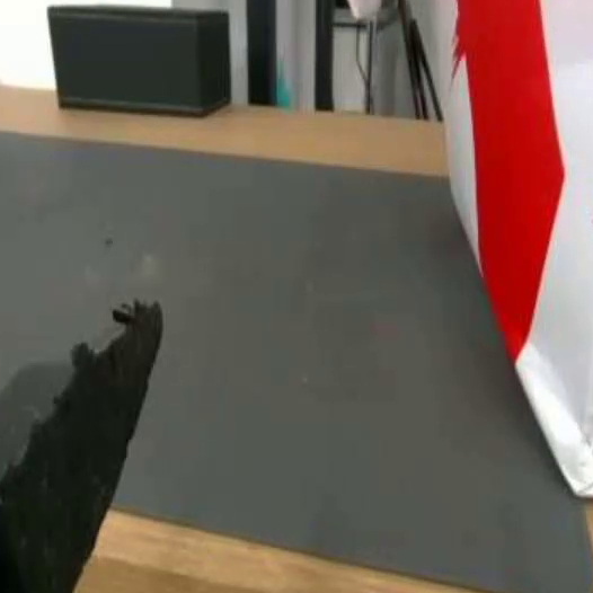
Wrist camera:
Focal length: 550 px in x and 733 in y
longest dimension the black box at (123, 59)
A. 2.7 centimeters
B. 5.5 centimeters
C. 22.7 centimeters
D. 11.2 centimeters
C

